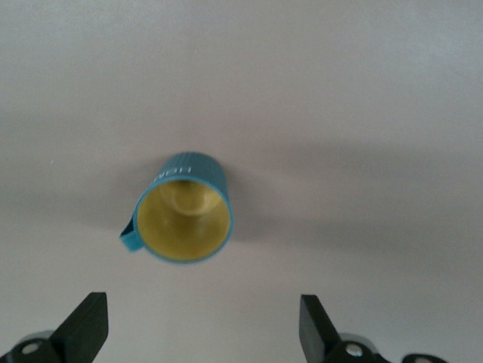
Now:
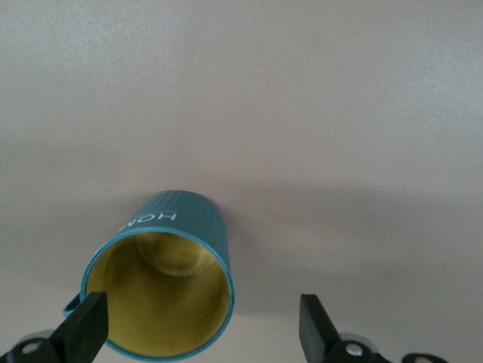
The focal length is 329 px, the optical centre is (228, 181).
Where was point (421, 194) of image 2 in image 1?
[372, 145]
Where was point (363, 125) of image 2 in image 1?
[326, 95]
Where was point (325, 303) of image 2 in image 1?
[303, 230]
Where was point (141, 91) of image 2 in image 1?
[158, 77]
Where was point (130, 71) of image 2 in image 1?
[149, 63]
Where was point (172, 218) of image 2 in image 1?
[188, 171]
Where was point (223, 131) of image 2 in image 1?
[221, 104]
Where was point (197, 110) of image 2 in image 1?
[200, 90]
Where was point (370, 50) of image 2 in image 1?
[330, 37]
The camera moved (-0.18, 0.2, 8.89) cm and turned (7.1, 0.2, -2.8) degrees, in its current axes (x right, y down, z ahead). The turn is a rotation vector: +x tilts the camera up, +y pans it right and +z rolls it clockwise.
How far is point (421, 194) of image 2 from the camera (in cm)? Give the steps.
Same point in image 1: (372, 145)
Lens distortion: small
Corrected for the turn = (372, 145) rotated by (-7.1, -0.2, 2.8) degrees = (371, 193)
Shift in x = 371 - 421 = -50 px
Pixels from centre = 371 - 228 = 143 px
Depth = (focal length * move right - pixels from centre * move ahead) / shift = (329 * (-0.18) - 143 * 8.89) / (-50) = (-59.22 - 1271.27) / (-50) = -1330.49 / (-50) = 26.6 cm
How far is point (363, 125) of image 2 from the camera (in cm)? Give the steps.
Same point in image 1: (326, 95)
Lens distortion: small
Corrected for the turn = (326, 95) rotated by (-7.1, -0.2, 2.8) degrees = (325, 142)
Shift in x = 325 - 363 = -38 px
Pixels from centre = 325 - 228 = 97 px
Depth = (focal length * move right - pixels from centre * move ahead) / shift = (329 * (-0.18) - 97 * 8.89) / (-38) = (-59.22 - 862.33) / (-38) = -921.55 / (-38) = 24.3 cm
